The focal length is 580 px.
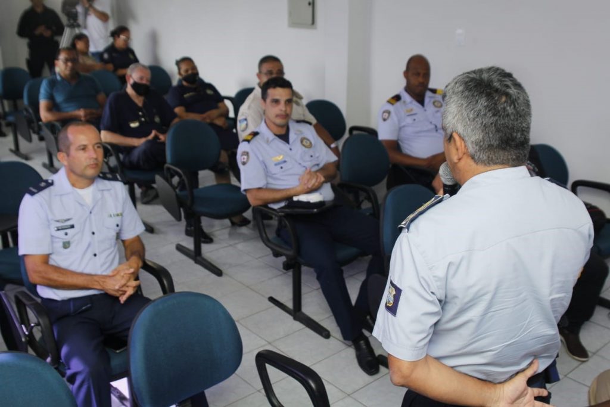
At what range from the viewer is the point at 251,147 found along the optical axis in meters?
3.50

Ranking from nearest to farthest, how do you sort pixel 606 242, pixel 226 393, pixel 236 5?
pixel 226 393
pixel 606 242
pixel 236 5

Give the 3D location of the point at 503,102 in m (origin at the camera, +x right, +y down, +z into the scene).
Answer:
(0.42, -0.22, 1.24)

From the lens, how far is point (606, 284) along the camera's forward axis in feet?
12.5

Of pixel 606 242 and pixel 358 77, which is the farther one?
pixel 358 77

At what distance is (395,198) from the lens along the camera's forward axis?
2.93m

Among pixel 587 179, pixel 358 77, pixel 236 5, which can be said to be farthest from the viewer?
pixel 236 5

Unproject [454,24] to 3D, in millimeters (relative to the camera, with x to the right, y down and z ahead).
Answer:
(1138, -1363, 4449)

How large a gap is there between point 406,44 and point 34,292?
347cm

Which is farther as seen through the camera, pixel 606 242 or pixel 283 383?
pixel 606 242

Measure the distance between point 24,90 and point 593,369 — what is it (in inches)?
231

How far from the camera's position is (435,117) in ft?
14.9

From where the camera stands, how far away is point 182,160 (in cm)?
421

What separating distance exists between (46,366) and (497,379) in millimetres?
1226

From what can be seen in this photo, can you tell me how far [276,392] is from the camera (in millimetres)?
2793

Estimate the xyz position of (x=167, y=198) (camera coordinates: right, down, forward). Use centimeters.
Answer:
(-95, -4, 405)

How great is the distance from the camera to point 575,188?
155 inches

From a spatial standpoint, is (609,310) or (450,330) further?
(609,310)

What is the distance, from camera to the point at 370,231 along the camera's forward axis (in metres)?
3.39

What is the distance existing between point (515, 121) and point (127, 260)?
2065 mm

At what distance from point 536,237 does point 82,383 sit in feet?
5.75

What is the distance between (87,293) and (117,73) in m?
5.43

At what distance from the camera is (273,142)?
359 centimetres
